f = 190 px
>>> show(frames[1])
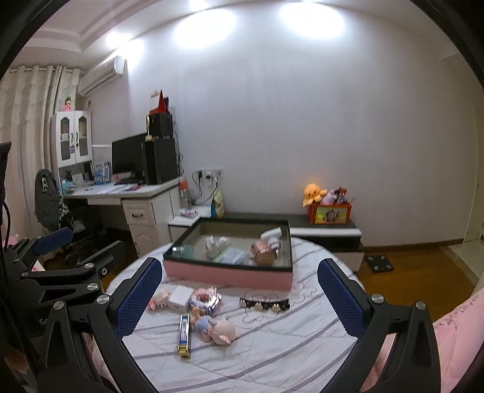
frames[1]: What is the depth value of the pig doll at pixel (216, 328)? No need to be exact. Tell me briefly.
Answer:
Looks like 22 centimetres.
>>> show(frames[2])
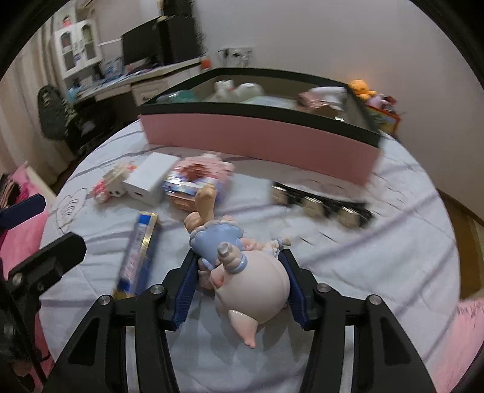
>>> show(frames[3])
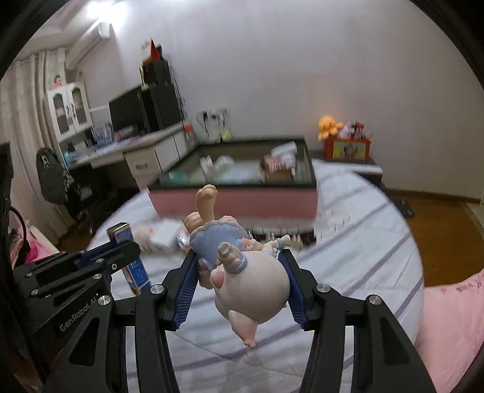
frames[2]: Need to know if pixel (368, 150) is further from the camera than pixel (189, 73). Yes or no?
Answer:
No.
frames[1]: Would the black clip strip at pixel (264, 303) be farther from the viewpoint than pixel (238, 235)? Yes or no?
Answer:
No.
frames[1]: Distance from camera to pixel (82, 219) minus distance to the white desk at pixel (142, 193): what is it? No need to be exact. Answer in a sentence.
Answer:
The gap is 21 centimetres.
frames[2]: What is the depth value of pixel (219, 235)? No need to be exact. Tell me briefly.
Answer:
Maybe 10 centimetres.
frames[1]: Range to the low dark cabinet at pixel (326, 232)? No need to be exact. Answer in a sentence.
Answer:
I'd estimate 118 centimetres.
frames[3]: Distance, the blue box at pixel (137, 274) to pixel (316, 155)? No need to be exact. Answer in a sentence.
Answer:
They're about 131 centimetres apart.
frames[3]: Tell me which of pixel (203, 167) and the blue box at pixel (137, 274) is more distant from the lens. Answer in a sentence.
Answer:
Pixel (203, 167) is further away.
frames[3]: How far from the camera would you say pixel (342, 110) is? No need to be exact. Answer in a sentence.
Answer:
The depth is 107 centimetres.
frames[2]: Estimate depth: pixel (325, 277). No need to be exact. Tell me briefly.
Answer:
About 10 centimetres from the camera.
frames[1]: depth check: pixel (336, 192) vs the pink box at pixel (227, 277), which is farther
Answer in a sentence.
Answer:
That's pixel (336, 192).
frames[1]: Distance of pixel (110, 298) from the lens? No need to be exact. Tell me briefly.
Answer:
Roughly 7 centimetres from the viewpoint.
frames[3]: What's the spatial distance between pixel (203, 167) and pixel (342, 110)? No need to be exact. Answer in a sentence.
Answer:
I get 126 centimetres.
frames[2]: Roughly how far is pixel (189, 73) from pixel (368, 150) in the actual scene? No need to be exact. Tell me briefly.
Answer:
Roughly 127 centimetres in a straight line.
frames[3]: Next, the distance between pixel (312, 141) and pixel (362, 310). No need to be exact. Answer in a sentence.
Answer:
I'd say 143 centimetres.
